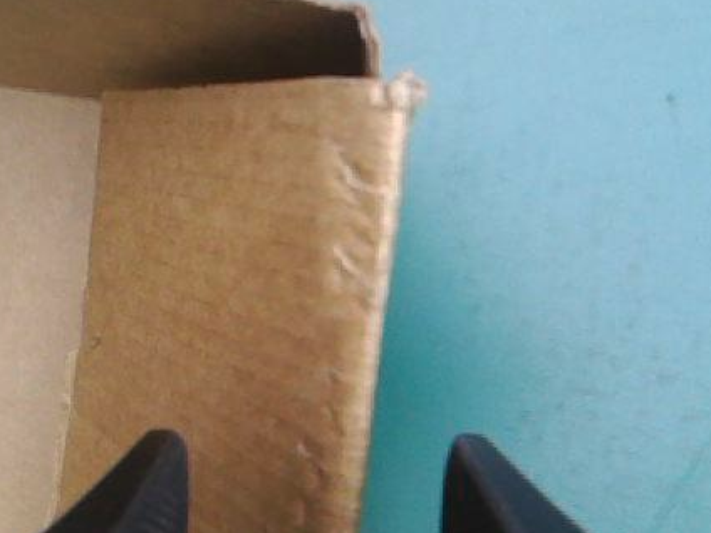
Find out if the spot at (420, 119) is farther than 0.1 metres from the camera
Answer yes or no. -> yes
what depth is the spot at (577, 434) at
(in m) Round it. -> The spot at (577, 434) sits about 0.22 metres away.
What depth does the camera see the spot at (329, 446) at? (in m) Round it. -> It's about 0.12 metres away.
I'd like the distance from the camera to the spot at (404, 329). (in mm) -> Depth: 215 millimetres.
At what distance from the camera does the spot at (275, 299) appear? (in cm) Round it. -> Depth: 13 centimetres.
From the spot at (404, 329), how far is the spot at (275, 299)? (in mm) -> Approximately 92 millimetres.
